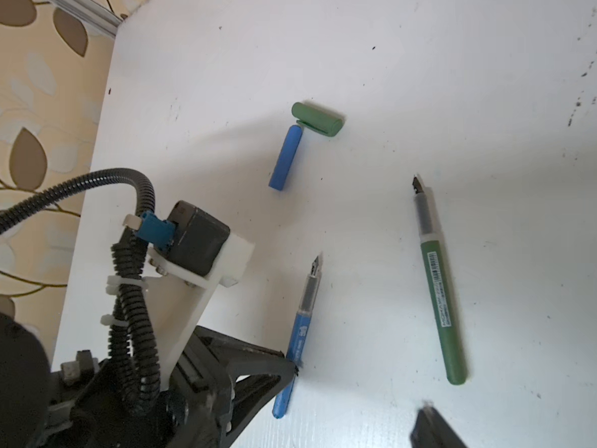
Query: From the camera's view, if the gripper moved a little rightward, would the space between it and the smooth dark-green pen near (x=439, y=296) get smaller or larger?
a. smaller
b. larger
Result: a. smaller
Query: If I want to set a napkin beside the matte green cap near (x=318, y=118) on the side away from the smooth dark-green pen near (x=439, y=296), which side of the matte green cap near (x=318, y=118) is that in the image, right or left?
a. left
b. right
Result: a. left
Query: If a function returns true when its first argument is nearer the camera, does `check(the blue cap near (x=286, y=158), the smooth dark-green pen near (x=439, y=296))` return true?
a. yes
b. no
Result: b. no
